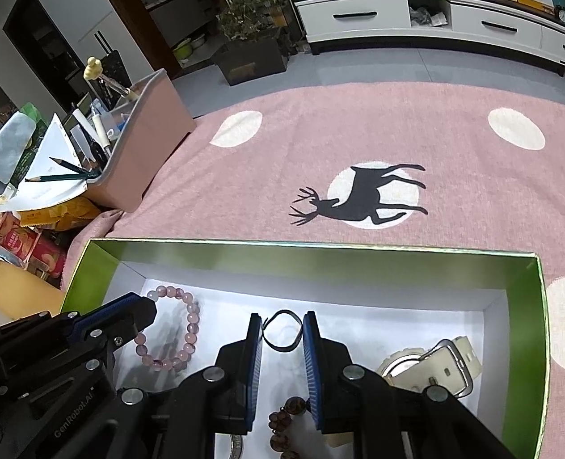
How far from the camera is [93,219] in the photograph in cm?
31.2

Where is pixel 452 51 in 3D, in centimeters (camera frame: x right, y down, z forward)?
(96.3, -105.3, 111.2)

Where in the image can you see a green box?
(525, 363)

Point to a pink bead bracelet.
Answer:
(181,336)

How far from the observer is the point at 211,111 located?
4.542ft

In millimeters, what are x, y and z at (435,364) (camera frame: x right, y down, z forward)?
(57, 49, 82)

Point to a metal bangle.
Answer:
(235, 452)

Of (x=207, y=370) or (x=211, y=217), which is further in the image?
(x=211, y=217)

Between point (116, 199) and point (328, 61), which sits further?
point (328, 61)

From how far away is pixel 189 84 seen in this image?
1828 mm

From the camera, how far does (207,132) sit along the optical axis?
338mm

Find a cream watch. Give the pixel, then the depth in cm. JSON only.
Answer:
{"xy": [436, 359], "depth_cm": 8.3}

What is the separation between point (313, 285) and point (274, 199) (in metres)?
0.109

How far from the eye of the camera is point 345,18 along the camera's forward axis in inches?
44.95

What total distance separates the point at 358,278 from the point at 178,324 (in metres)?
0.141

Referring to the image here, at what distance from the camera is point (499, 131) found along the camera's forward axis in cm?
20.1

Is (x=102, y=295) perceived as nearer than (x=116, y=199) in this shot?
Yes

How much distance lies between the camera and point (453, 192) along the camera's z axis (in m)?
0.184

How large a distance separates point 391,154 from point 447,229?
0.086 meters

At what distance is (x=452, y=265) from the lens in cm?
9.6

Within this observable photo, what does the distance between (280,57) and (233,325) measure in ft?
4.968
